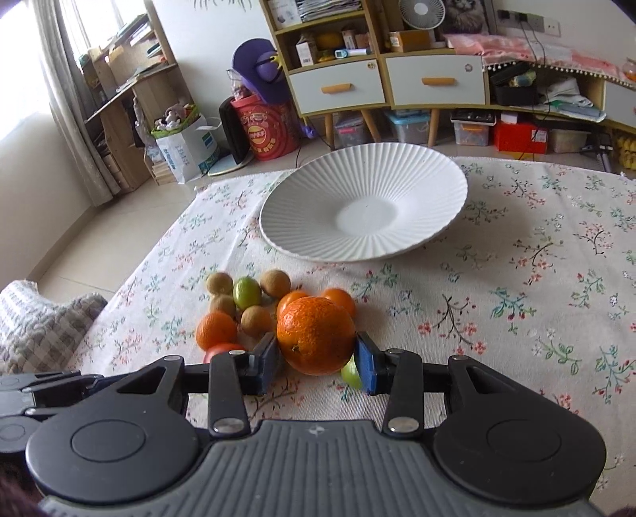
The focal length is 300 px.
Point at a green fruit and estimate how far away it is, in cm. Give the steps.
Pixel: (246, 288)
Edges: (233, 297), (260, 287)
Apparent span = √((260 − 233)² + (297 − 287)²) = 29 px
Real span ≈ 2.5 cm
Depth = focal length × real span ÷ apparent span = 300 × 2.5 ÷ 29 = 25.9 cm
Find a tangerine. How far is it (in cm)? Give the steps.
Pixel: (314, 329)
Edges: (277, 336), (355, 336)
Apparent span = 355 − 277 = 78 px
Real span ≈ 3.5 cm
Depth = focal length × real span ÷ apparent span = 300 × 3.5 ÷ 78 = 13.5 cm
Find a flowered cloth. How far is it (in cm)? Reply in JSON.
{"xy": [526, 286], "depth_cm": 19.8}
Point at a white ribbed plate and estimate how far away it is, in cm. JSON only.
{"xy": [367, 201], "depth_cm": 31.9}
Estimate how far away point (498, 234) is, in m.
0.244
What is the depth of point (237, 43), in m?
1.104
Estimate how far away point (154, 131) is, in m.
1.289
